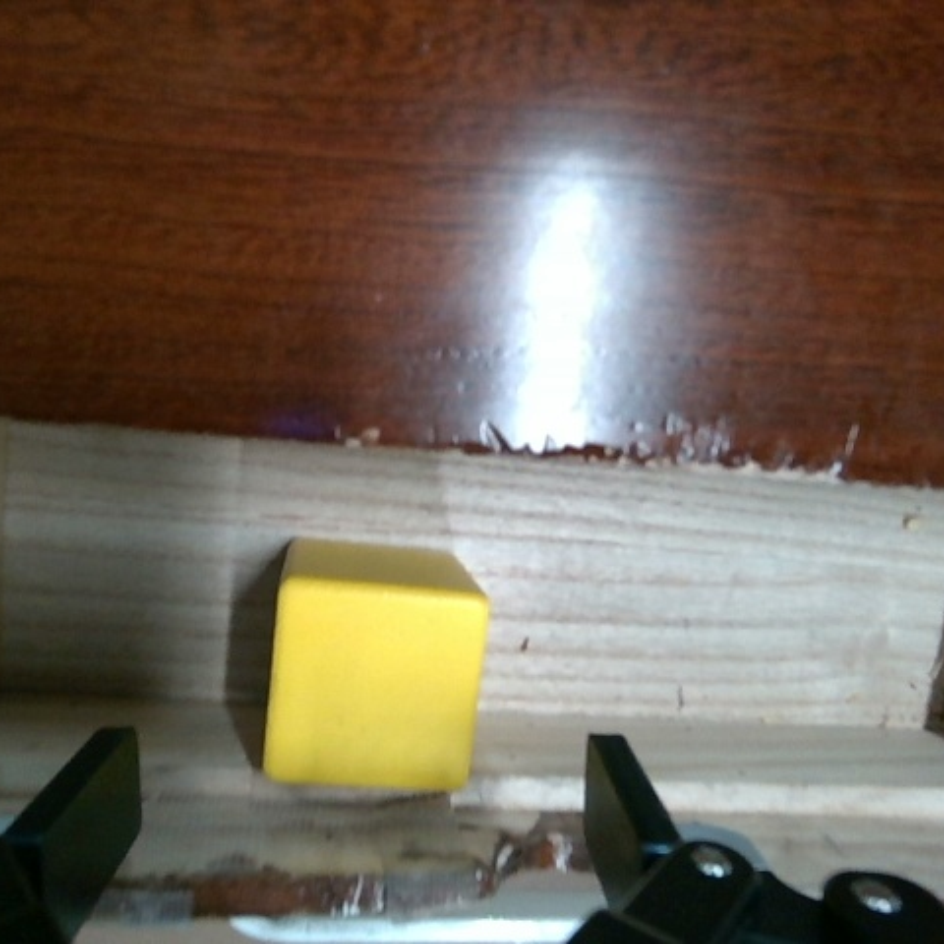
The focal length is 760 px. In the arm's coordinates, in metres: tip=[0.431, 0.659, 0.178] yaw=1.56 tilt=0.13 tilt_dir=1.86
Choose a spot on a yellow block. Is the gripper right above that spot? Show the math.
Yellow block: at (378, 624)
Spot straight below the gripper: (365, 726)
Offset right in the image ≈ 0.004 m
Offset up in the image ≈ 0.024 m
Image right, in the arm's axes = (cos(yaw), sin(yaw)) = (cos(1.56), sin(1.56)) = (0.011, 1.000)
Image up, in the arm's axes = (-sin(yaw), cos(yaw)) = (-1.000, 0.011)
Move = offset right × image right + offset up × image up = 0.004 × (0.011, 1.000) + 0.024 × (-1.000, 0.011) = (-0.024, 0.004) m
Target = tip + move = (0.431, 0.659) + (-0.024, 0.004) = (0.407, 0.663) m
Length of the move = √((-0.024)² + 0.004²) = 0.024 m
Lined up (within 0.02 m)? 0.024 ≥ 0.02, so no
